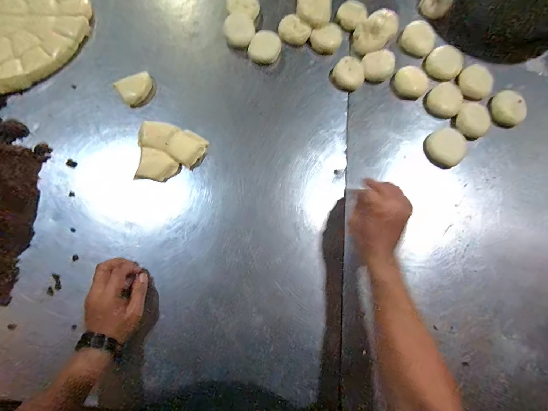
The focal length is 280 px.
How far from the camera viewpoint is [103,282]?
1.403 feet

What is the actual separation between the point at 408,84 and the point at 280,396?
0.588m

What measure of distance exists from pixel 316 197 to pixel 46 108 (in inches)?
21.14

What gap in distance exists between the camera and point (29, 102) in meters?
0.535

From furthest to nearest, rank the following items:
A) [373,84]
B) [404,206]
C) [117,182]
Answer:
[373,84], [117,182], [404,206]

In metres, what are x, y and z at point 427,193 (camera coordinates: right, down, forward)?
(0.279, -0.021, 0.511)

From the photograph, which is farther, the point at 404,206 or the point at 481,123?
the point at 481,123

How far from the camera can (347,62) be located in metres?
0.536

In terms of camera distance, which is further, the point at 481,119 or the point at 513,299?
the point at 481,119

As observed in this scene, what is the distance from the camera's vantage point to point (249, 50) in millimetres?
543

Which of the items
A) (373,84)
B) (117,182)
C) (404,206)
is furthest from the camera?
(373,84)

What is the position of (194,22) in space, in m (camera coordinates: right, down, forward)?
(-0.160, -0.369, 0.567)

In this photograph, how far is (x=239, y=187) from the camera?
0.498 metres

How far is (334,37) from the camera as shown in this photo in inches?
21.71

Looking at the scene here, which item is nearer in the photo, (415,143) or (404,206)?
(404,206)

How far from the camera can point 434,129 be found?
1.721 feet

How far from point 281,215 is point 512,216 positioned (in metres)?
0.404

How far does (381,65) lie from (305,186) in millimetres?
282

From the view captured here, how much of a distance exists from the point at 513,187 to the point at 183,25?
27.56 inches

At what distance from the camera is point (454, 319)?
46.1cm

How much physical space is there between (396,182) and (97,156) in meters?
0.543

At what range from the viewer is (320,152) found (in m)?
0.519

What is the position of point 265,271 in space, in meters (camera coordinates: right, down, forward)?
(-0.014, 0.114, 0.484)
